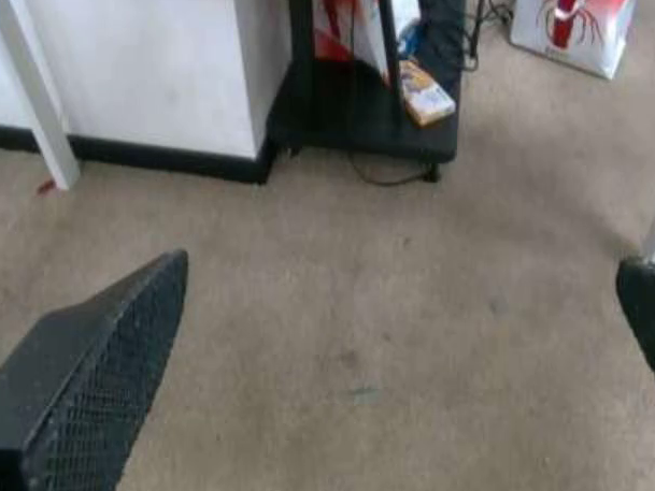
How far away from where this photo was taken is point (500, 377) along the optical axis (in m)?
0.837

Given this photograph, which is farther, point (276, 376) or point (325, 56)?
point (325, 56)

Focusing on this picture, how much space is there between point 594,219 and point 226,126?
30.11 inches

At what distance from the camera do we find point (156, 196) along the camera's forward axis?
113.7 cm

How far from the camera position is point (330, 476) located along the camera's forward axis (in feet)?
2.490

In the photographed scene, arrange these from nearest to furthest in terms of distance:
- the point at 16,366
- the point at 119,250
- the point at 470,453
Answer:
the point at 16,366 < the point at 470,453 < the point at 119,250

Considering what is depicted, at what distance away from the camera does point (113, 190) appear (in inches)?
45.43

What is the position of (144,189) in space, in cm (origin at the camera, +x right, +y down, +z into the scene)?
(-39.1, -9.0, 114.8)

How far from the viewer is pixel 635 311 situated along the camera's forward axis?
11.1cm

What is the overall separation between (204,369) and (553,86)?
101.2 cm

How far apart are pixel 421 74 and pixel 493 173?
0.766ft

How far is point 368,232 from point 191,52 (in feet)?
1.402

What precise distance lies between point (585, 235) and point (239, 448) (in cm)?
72.2

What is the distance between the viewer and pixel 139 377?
0.094 meters

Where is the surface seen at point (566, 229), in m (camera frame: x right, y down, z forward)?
(0.479, -0.024, 1.021)

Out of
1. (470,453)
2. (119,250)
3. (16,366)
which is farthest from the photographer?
(119,250)

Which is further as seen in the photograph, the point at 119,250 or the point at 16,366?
the point at 119,250

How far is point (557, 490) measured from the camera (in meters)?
0.718

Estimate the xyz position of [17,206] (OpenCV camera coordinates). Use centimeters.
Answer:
(-65.5, -6.2, 114.2)

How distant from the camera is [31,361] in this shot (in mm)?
80

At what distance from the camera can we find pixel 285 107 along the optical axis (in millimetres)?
1169

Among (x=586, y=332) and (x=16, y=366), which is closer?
(x=16, y=366)

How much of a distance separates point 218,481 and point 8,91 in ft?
2.779
